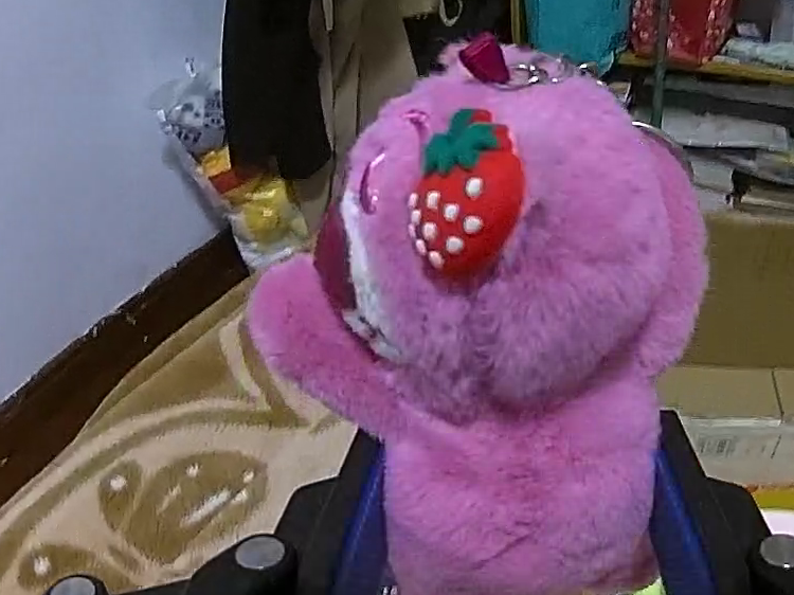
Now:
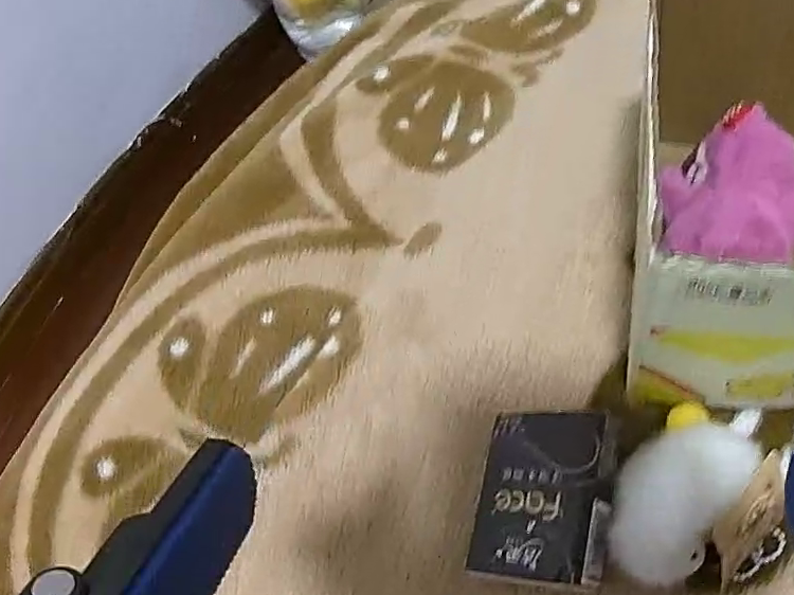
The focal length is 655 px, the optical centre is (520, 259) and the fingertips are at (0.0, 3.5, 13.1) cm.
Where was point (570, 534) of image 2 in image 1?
out of view
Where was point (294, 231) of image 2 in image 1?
[224, 407]
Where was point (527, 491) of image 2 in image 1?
out of view
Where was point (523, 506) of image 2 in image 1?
out of view
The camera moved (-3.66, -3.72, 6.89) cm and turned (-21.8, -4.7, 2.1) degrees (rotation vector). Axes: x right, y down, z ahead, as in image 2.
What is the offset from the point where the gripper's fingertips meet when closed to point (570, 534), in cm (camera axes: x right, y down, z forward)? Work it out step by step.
In image 1: out of view, so can't triangulate
Estimated depth: about 20.9 cm
Right of the camera: about 1.7 cm
Down from the camera: about 9.4 cm
Offset = (right, down, depth) - fingertips = (1.7, 9.4, 20.9) - (0.0, 3.5, 13.1) = (1.7, 5.9, 7.8) cm
Would closing now pinch that exact spot? no
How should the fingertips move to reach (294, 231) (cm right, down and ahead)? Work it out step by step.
In image 1: (224, 407)
Lens distortion: too large to triangulate
Estimated depth: about 35.3 cm
Right of the camera: about -12.7 cm
Down from the camera: about -1.6 cm
Offset = (right, down, depth) - fingertips = (-12.7, -1.6, 35.3) - (0.0, 3.5, 13.1) = (-12.7, -5.1, 22.2) cm
Would closing now pinch that exact spot? no
